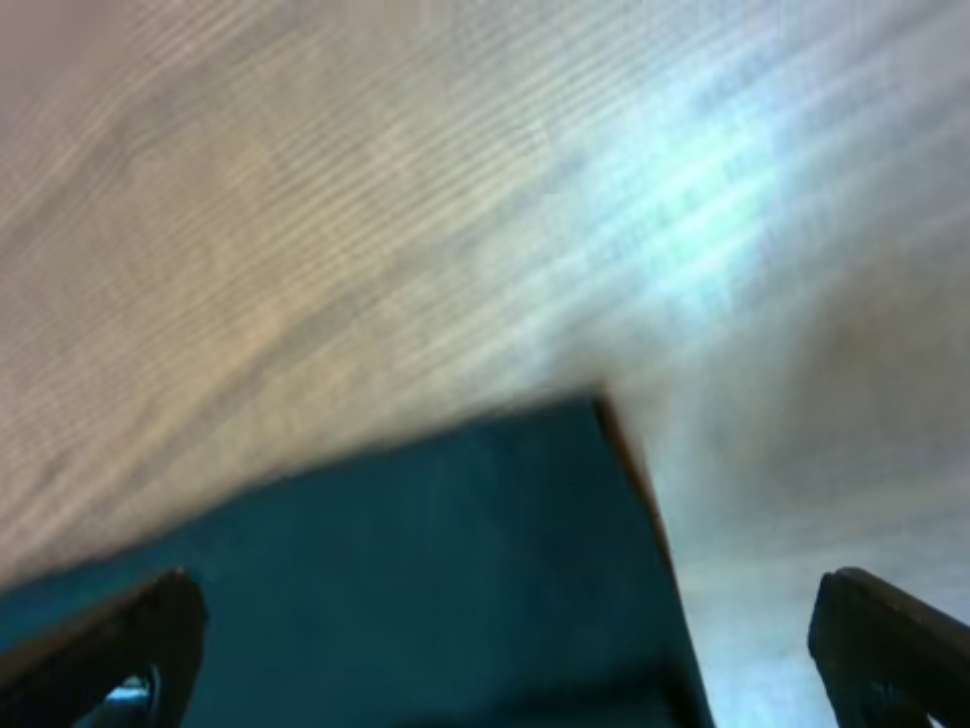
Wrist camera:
### fingertips—the dark fabric seen at (x=435, y=579) distance? In mm, please. Digits only.
134

